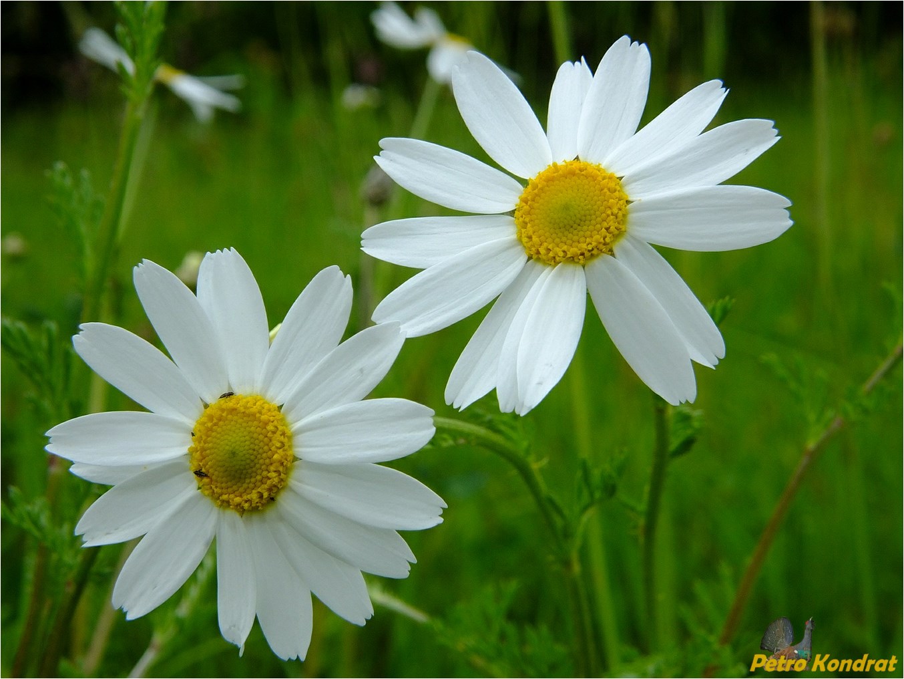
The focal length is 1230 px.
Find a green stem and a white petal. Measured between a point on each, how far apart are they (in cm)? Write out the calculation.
Green stem: at (653, 514), depth ≈ 11.9 cm
White petal: at (710, 217), depth ≈ 10.1 cm
Gap across the image ≈ 2.7 cm
Depth gap = 11.9 − 10.1 = 1.8 cm
Total distance = √(gap across the image² + depth gap²) = √(2.7² + 1.8²) = 3.2 cm
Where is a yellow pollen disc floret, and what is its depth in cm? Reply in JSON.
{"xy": [242, 452], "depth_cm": 10.5}
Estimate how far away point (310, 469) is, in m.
0.106
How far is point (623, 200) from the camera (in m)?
0.106
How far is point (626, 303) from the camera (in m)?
0.104
